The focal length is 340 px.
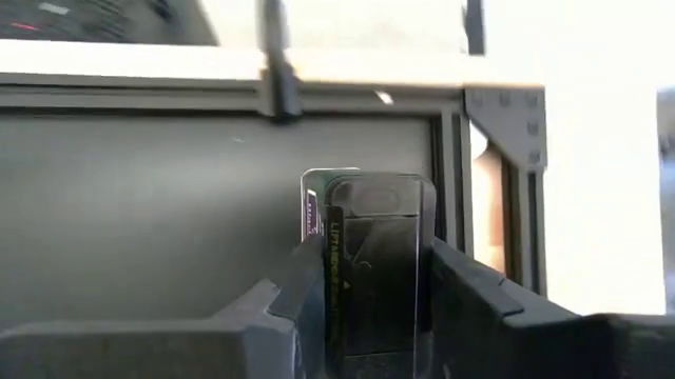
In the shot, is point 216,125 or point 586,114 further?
point 586,114

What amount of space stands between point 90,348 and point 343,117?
0.22 metres

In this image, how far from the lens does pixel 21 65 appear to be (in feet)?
0.65

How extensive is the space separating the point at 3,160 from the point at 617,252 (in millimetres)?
458

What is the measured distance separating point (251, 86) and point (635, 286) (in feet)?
1.15

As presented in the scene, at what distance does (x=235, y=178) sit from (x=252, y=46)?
91 millimetres

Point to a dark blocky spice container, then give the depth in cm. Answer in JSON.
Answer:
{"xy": [371, 262], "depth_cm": 8.8}

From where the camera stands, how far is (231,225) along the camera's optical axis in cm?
23.2

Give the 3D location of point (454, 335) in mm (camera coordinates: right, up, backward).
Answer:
(26, -33, -79)

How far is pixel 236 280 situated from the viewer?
9.09 inches

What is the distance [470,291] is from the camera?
7.1 centimetres

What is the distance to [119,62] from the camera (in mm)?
209

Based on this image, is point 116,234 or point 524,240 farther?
point 524,240

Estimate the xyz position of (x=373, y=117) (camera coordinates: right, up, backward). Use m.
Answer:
(0.023, 0.054, -0.243)

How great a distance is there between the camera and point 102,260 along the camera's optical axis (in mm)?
216

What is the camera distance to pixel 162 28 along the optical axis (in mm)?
223

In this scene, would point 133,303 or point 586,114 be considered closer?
point 133,303

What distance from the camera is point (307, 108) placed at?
0.23m
